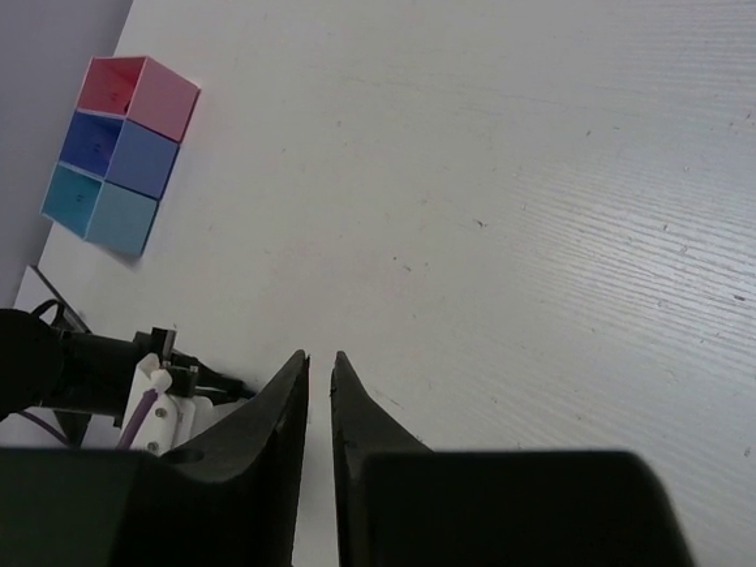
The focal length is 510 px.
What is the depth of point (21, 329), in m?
0.285
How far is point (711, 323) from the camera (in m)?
0.256
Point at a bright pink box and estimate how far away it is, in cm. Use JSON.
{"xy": [137, 89], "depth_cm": 57.2}
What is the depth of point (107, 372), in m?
0.353
